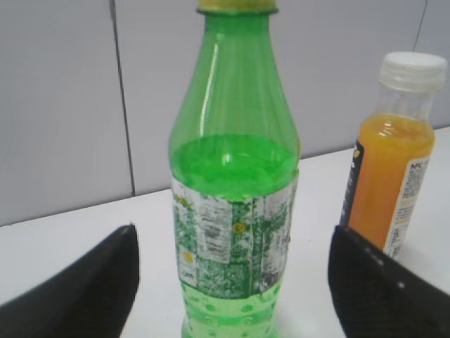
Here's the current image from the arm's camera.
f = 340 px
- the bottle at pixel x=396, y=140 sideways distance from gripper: right: 11.9cm
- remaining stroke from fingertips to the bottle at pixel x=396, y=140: 13.9cm
